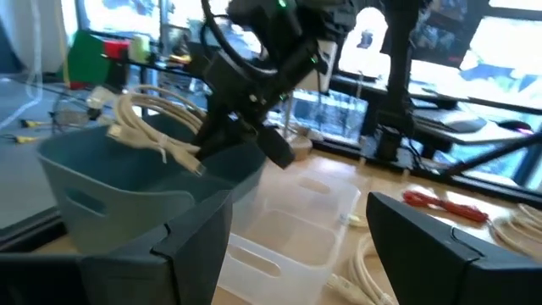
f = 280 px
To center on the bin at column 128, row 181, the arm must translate left.
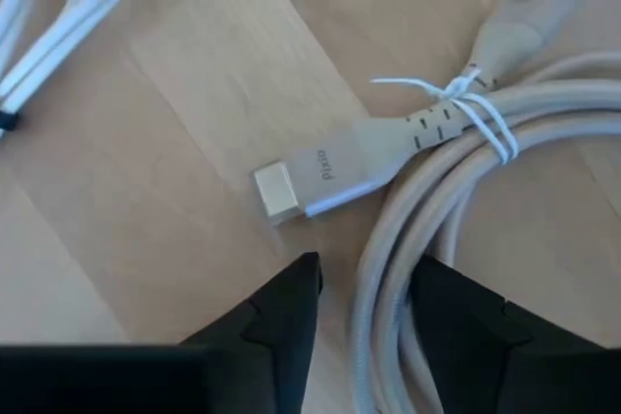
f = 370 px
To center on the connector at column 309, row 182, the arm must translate left.
